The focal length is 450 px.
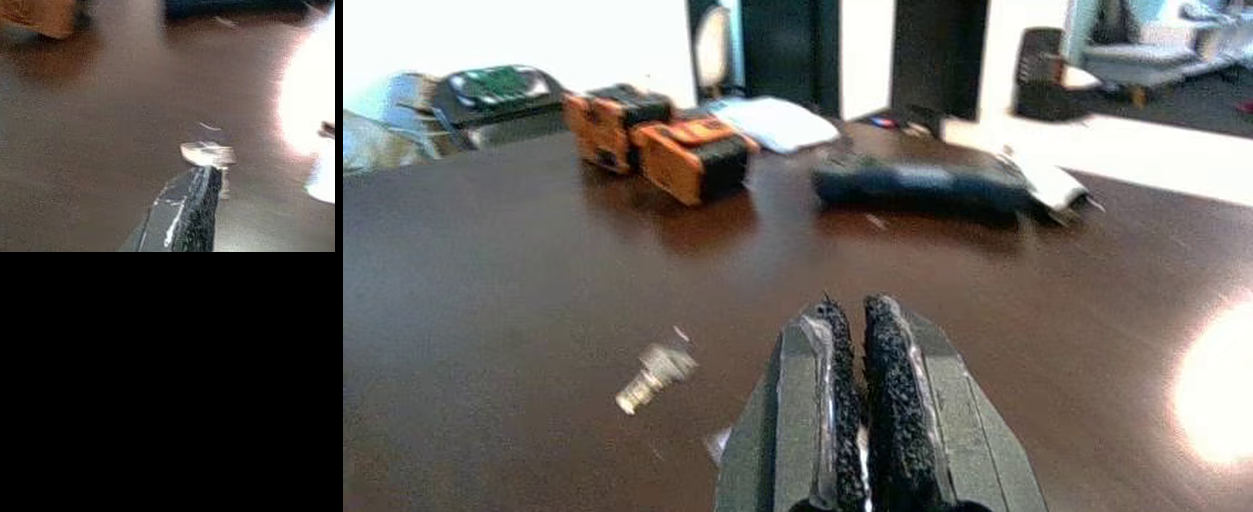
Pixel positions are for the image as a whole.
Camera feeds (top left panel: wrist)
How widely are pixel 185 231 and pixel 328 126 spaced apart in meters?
0.274

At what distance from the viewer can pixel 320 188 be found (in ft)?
0.915

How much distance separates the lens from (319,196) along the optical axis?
0.897 feet

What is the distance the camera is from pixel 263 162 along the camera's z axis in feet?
1.000

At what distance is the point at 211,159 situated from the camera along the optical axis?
0.312 metres

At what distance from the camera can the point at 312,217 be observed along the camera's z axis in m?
0.260

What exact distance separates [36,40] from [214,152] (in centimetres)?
29.3

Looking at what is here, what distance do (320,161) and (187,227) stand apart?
235mm

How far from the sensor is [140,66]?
0.451m

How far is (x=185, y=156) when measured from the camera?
0.317 meters

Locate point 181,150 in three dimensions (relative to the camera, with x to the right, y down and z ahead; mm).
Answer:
(11, 17, 322)

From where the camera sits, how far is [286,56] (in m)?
0.451

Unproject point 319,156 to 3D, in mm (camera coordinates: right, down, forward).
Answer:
(105, 21, 304)

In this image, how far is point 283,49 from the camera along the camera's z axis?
47.0cm

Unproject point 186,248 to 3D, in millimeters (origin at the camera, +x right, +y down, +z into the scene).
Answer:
(4, 22, 84)
